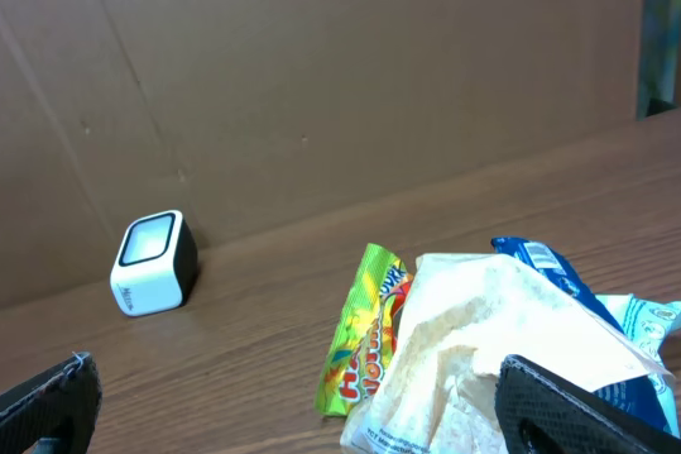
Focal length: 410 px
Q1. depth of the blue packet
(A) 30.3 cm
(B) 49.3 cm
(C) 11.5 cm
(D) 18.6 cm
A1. D

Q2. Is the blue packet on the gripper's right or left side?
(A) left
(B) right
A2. B

